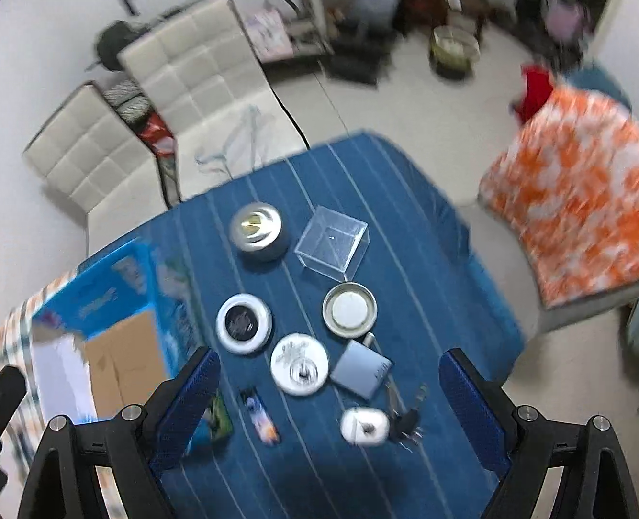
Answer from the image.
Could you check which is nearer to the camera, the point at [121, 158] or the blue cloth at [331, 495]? Of the point at [121, 158] and the blue cloth at [331, 495], the shallower in depth is the blue cloth at [331, 495].
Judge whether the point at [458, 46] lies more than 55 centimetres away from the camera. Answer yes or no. yes
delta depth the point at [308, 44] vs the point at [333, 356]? Taking the point at [333, 356] as the reference, the point at [308, 44] is farther away by 115.3 centimetres.
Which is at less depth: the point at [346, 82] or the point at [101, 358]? Of the point at [346, 82] and the point at [101, 358], the shallower in depth is the point at [101, 358].
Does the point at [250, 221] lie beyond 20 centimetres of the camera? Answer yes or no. yes
